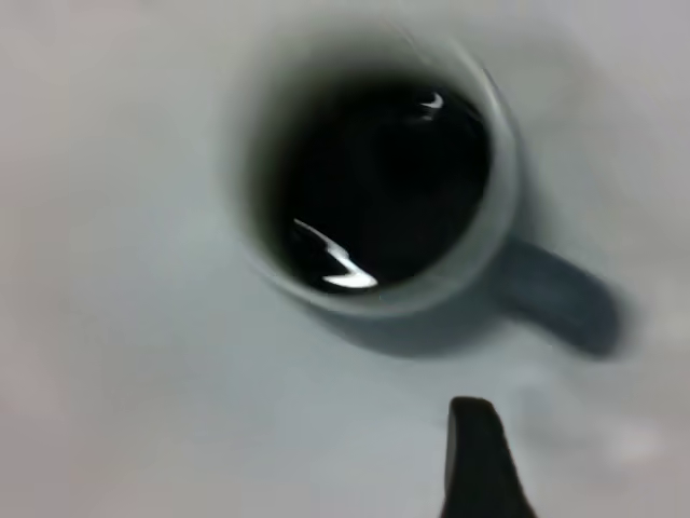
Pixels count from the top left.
coffee (x, y) ... (377, 182)
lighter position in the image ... No lighter in this image.
